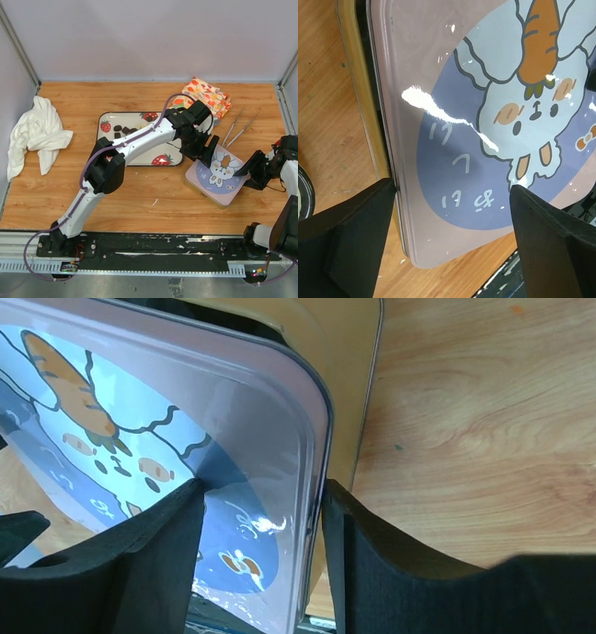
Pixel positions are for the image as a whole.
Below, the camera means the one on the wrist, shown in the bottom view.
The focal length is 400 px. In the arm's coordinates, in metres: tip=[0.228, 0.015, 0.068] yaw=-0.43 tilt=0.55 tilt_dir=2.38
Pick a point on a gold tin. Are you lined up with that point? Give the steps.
Gold tin: at (333, 299)
Spot straight below the gripper: (262, 487)
Error right in the picture ~ 0.009 m
Error up in the picture ~ 0.064 m
Picture right, in the arm's axes = (cos(yaw), sin(yaw)) = (cos(-0.43), sin(-0.43)) = (0.909, -0.417)
Picture up, in the arm's axes = (-sin(yaw), cos(yaw)) = (0.417, 0.909)
Move = error right * picture right + error up * picture up = 0.009 * (0.909, -0.417) + 0.064 * (0.417, 0.909) = (0.035, 0.054) m
New position = tip + move = (0.228, 0.015) + (0.035, 0.054) = (0.263, 0.069) m
Length of the move = sqrt(0.035**2 + 0.054**2) = 0.064 m
Lined up (within 0.02 m)? 0.064 >= 0.02, so no
